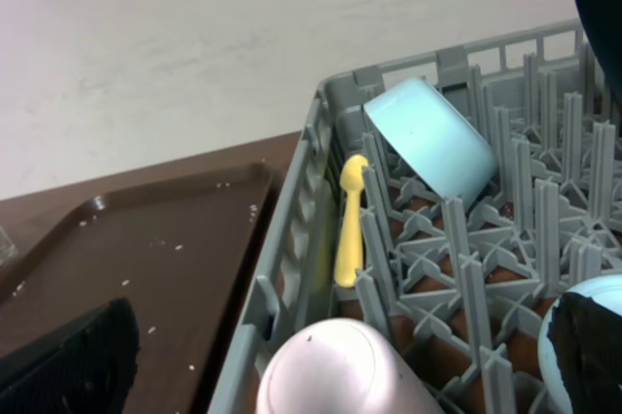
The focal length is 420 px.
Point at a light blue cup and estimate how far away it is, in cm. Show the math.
Pixel: (425, 129)
Edge pixels: (389, 90), (481, 189)
Size in the image = sqrt((481 - 389)^2 + (189 - 90)^2) = 135 px
Real size: about 10.3 cm
Distance = focal length * real size / size in the image = 420 * 10.3 / 135 = 32.0 cm
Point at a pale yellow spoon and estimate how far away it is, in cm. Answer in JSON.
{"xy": [349, 247], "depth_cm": 33.6}
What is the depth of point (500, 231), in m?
0.324
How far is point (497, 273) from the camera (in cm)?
29.8
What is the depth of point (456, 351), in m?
0.256
